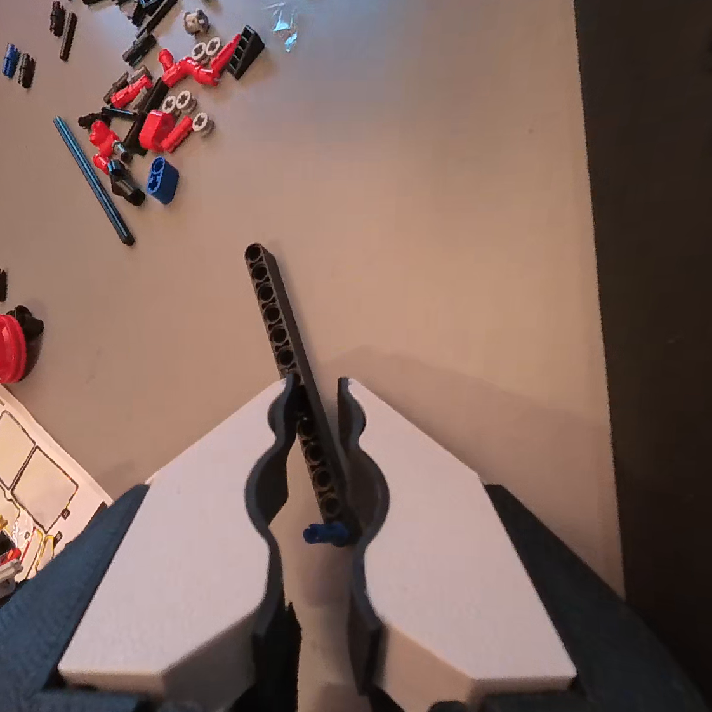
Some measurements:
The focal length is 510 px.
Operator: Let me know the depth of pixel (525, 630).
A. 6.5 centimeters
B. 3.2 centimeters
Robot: A
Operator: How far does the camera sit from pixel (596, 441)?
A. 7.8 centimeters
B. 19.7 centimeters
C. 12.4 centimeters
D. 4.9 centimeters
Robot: C
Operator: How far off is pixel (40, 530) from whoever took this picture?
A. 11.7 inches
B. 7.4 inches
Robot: B
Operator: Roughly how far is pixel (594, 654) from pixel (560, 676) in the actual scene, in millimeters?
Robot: 6 millimeters
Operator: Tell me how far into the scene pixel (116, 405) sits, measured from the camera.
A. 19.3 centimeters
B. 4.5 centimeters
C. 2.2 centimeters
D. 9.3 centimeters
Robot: A
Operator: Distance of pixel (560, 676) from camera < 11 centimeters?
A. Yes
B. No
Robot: A
